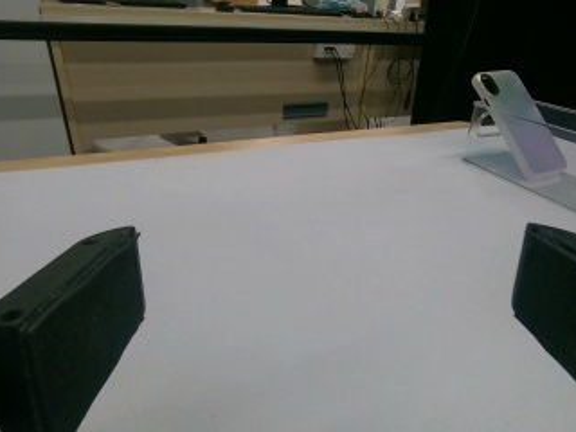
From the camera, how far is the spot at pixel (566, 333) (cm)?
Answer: 8.1 cm
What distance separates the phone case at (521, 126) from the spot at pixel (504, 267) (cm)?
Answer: 21.0 cm
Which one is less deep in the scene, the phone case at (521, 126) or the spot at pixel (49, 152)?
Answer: the phone case at (521, 126)
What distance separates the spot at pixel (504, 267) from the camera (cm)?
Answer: 29.3 cm
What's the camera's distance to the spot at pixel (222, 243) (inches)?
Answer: 11.9 in
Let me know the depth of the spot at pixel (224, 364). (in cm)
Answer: 20.1 cm
